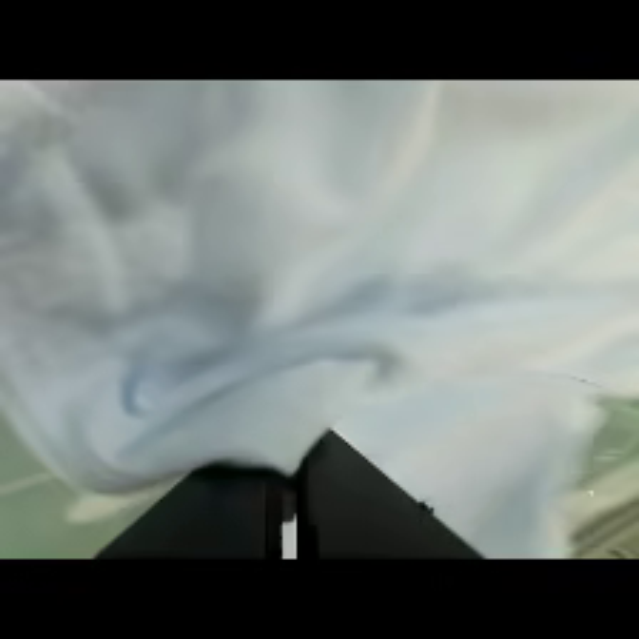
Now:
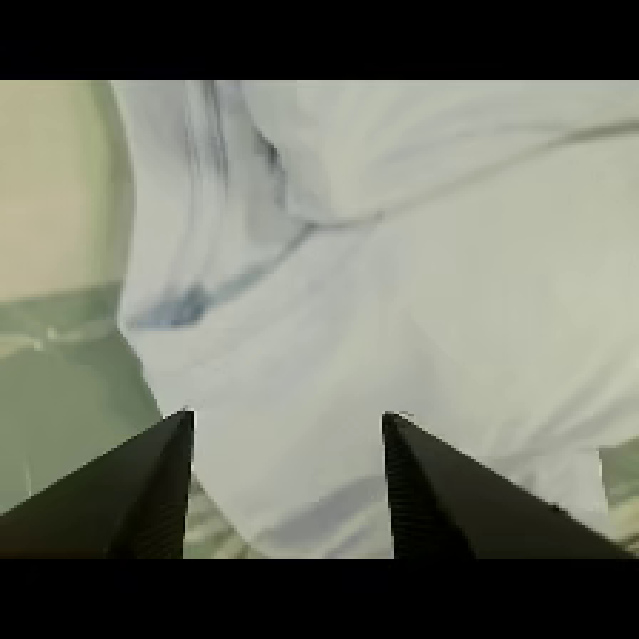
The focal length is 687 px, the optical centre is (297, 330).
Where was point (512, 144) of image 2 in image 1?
out of view
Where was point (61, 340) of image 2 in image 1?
out of view
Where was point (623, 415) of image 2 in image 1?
out of view
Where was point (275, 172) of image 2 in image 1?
out of view
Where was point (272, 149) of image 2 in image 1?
out of view
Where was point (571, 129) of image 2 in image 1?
out of view
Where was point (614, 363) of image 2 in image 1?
out of view
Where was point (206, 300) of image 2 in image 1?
out of view
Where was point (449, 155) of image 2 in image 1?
out of view
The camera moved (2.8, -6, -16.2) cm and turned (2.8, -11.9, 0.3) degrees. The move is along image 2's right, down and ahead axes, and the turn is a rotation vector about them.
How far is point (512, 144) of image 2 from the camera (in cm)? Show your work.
Same point in image 1: out of view, so can't triangulate
Depth ≈ 28.8 cm
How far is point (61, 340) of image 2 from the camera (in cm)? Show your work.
Same point in image 1: out of view, so can't triangulate
Depth ≈ 24.8 cm
